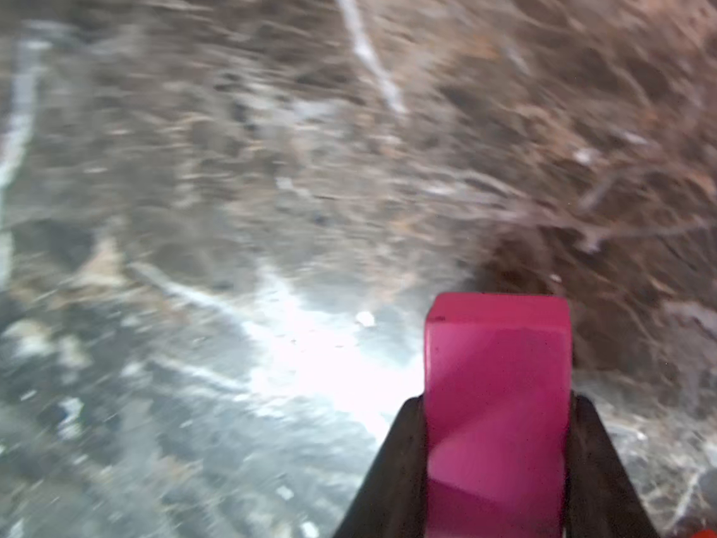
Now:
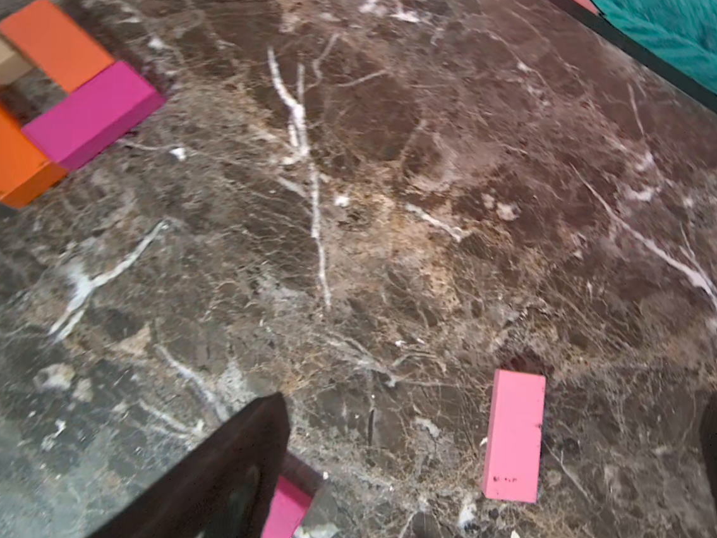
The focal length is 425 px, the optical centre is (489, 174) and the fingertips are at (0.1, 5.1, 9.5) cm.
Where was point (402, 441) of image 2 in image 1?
[644, 352]
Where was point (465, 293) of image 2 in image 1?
out of view
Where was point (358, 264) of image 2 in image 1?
out of view
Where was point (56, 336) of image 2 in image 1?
out of view
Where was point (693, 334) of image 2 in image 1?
out of view
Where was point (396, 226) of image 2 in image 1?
out of view
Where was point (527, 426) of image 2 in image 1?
out of view
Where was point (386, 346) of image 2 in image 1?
[557, 170]
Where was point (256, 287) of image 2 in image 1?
[246, 115]
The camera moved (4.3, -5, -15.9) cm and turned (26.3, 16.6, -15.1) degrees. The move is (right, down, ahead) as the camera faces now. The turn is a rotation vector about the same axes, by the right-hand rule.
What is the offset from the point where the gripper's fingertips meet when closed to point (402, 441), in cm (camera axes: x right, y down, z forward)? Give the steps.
Match in image 1: (644, 352)
Lens distortion: small
Corrected for the turn = (644, 352) rotated by (-26.3, -16.6, 15.1) degrees = (449, 675)
Disparity in y = 675 - 441 = 234 px
Pixels from centre = 675 - 174 = 501 px
Depth = (focal length · move down - pixels from centre · move ahead) / disparity = (425 · (-5) - 501 · (-15.9)) / 234 = (-2125 - (-7965.9)) / 234 = 5840.9 / 234 = 25.0 cm
Right of the camera ≈ -5.1 cm
Down from the camera ≈ 14.6 cm
Offset = (right, down, depth) - fingertips = (-5.1, 14.6, 25.0) - (0.1, 5.1, 9.5) = (-5.2, 9.5, 15.5) cm
Is that point where the fingertips would close? no
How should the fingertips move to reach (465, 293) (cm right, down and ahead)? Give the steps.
Match in image 1: out of view, so can't triangulate
Depth by eye ≈ 27.3 cm
Right of the camera ≈ -1.5 cm
Down from the camera ≈ 7.1 cm
Offset = (right, down, depth) - fingertips = (-1.5, 7.1, 27.3) - (0.1, 5.1, 9.5) = (-1.6, 2.0, 17.8) cm
Is that point where the fingertips would close? no
